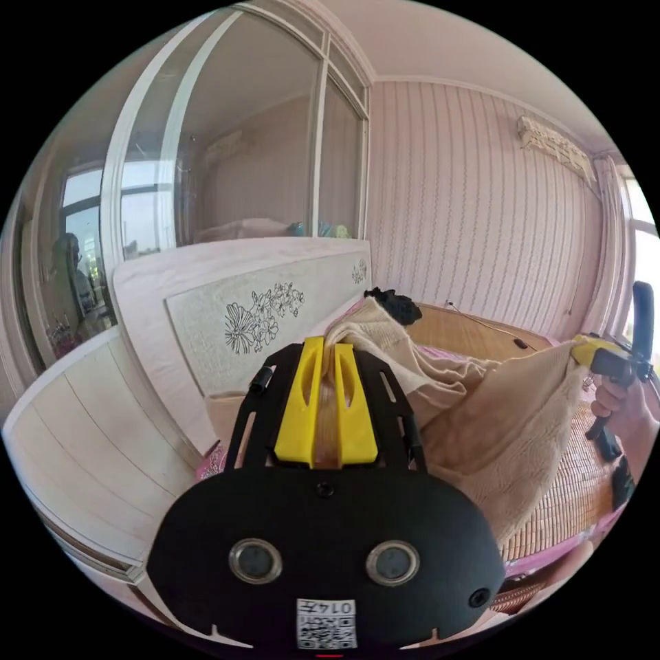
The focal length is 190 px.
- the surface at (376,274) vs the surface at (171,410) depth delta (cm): 150.9
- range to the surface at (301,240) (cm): 78.6
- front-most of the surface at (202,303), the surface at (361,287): surface at (202,303)
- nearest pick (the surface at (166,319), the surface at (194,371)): surface at (166,319)
